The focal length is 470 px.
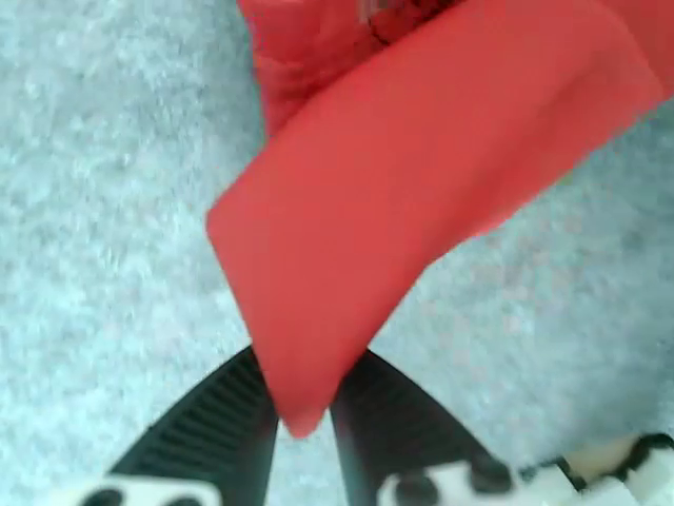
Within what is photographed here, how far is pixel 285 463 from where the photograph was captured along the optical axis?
0.682ft

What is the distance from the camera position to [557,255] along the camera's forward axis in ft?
0.56

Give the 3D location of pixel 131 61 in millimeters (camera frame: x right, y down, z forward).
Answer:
(-55, -52, 128)

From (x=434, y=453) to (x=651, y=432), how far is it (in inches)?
7.48

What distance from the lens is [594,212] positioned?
0.16 metres

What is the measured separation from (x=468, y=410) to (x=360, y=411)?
0.12m

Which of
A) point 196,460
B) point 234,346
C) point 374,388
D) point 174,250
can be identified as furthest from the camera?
point 234,346

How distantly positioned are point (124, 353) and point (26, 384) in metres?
0.04

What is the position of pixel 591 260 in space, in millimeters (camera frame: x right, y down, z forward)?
(92, 2, 171)

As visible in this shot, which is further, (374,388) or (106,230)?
(106,230)

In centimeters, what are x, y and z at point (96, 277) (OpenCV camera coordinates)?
(-7.9, 0.8, 15.8)

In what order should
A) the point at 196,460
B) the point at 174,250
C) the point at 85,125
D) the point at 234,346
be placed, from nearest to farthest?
the point at 196,460, the point at 85,125, the point at 174,250, the point at 234,346

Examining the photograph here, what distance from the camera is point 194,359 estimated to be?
0.582 ft

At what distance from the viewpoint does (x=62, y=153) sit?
13.8 cm

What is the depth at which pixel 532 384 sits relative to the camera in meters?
0.20

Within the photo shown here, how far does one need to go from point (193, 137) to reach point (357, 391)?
86 millimetres

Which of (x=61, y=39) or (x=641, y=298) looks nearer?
(x=61, y=39)

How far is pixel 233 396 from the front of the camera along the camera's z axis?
10.3cm

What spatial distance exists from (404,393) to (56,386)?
0.14 m

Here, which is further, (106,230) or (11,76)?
(106,230)

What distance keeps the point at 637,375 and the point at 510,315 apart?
7.0 cm

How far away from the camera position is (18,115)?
0.434 feet

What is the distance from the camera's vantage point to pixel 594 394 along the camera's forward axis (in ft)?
0.66
